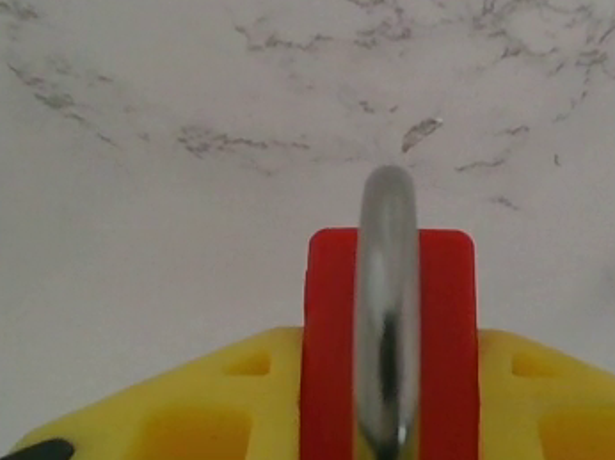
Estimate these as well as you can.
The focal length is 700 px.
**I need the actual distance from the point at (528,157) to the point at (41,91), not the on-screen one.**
12.9 cm

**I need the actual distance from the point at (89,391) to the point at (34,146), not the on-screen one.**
5.1 cm

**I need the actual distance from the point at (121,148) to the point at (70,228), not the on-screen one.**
1.9 cm

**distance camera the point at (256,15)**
16.4 cm

